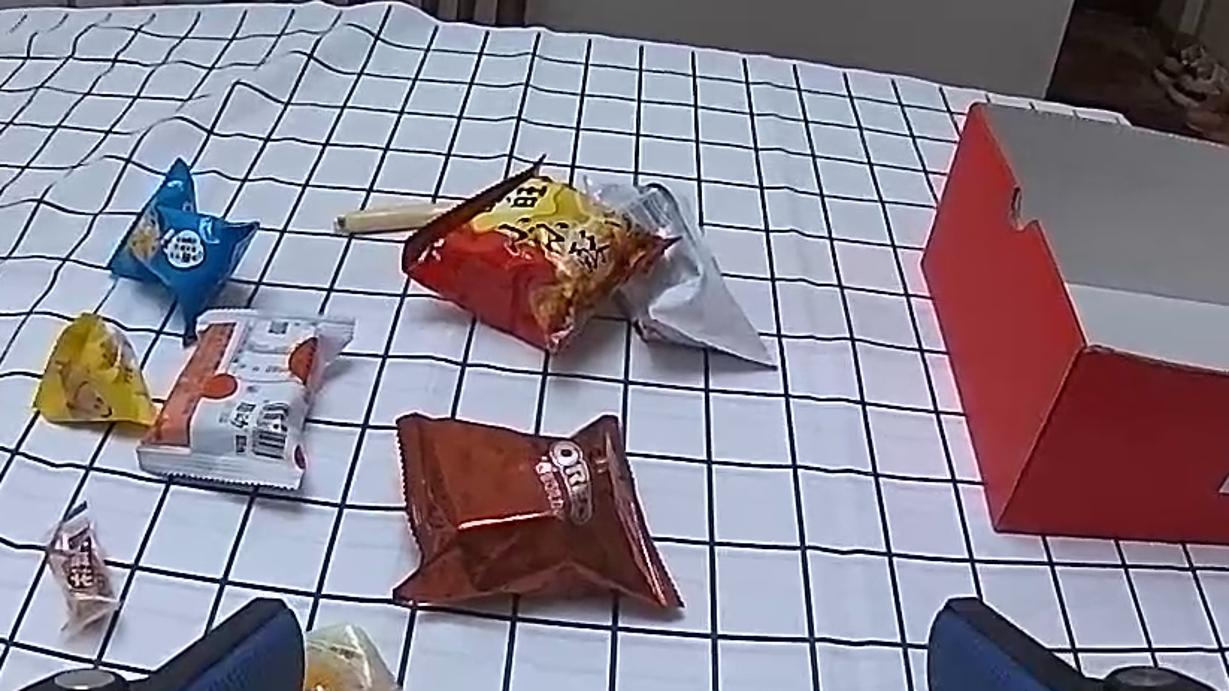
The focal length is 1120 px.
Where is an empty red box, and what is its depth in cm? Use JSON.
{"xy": [1213, 339], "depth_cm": 61.8}
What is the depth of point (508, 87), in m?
0.753
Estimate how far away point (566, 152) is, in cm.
69.7
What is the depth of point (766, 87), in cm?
80.1
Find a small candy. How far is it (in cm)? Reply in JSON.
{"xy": [81, 566], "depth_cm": 39.7}
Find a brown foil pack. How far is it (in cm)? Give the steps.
Pixel: (533, 511)
Opposite edges: (406, 514), (642, 514)
Apparent size = 642 - 406 = 236 px
True size: about 9.2 cm
Distance = focal length * true size / apparent size = 1120 * 9.2 / 236 = 43.7 cm
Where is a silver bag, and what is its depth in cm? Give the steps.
Pixel: (690, 279)
Opposite edges: (623, 309), (713, 258)
Apparent size = sqrt((713 - 623)^2 + (309 - 258)^2) = 103 px
True size: about 5.2 cm
Distance = focal length * true size / apparent size = 1120 * 5.2 / 103 = 56.5 cm
